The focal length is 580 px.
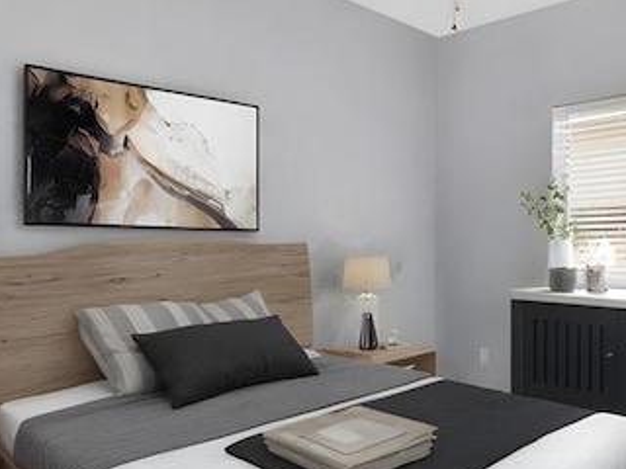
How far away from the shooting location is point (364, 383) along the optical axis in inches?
98.3

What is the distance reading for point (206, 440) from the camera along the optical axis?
194cm

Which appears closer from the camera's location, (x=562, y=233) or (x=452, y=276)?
(x=562, y=233)

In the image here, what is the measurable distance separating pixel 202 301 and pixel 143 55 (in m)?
1.25

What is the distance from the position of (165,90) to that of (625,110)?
2.64m

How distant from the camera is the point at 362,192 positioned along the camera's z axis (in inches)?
157

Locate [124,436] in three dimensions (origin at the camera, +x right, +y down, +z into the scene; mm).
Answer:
(-584, 650, 2004)

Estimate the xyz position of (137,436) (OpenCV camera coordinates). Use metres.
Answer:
(-0.54, 0.65, 2.00)

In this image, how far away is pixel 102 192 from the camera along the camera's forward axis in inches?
115

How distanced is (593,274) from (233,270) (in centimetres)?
204

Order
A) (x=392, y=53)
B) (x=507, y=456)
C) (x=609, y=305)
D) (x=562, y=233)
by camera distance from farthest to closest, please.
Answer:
(x=392, y=53) → (x=562, y=233) → (x=609, y=305) → (x=507, y=456)

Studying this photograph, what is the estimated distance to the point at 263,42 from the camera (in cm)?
352

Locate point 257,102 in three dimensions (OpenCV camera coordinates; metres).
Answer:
(-0.30, -0.76, 3.49)

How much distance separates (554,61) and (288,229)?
2063mm

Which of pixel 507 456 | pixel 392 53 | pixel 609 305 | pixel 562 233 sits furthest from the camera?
pixel 392 53

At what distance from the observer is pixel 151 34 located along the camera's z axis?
10.2 ft

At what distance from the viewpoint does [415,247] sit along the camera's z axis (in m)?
4.28

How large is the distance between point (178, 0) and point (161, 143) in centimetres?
76

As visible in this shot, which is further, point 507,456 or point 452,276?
point 452,276

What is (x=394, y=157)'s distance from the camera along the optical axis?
417cm

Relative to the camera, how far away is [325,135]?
3.80 meters

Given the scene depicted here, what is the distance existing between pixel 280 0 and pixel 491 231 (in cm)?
206

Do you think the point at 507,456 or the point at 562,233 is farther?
the point at 562,233
